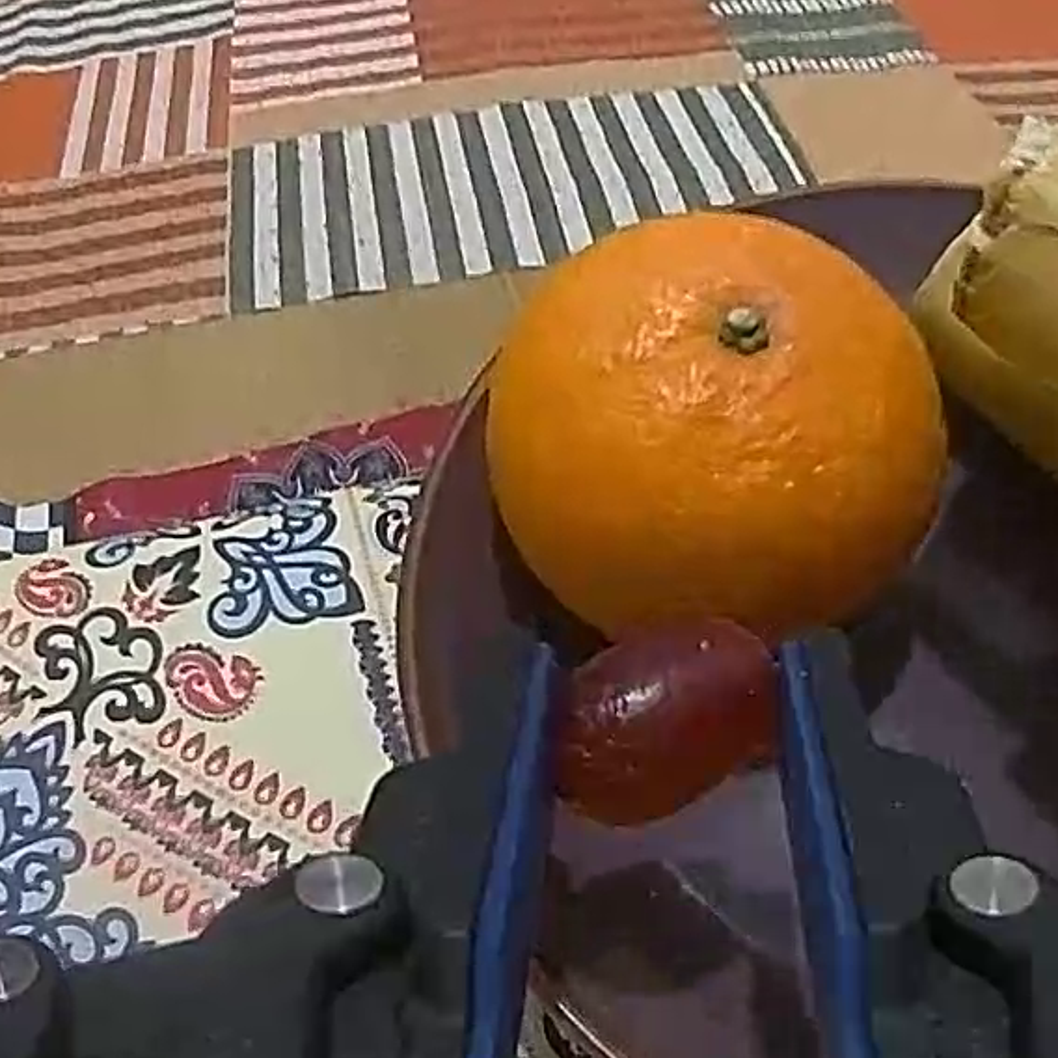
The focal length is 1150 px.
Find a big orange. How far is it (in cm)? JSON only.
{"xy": [710, 399], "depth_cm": 14.6}
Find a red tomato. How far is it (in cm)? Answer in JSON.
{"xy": [669, 710], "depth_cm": 11.4}
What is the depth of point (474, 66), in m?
0.626
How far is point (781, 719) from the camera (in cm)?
11.1
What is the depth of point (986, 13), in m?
0.714
